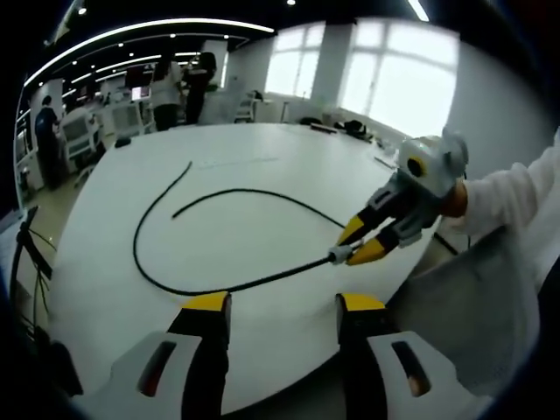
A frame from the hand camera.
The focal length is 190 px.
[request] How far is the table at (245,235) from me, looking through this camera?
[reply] Roughly 341 mm.
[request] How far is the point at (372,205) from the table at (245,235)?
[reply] Roughly 228 mm.
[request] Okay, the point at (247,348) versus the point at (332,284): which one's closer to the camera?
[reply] The point at (247,348).
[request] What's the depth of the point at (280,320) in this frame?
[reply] Roughly 223 mm.
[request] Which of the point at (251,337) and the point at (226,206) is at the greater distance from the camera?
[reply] The point at (226,206).
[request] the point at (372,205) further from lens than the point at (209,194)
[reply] No.
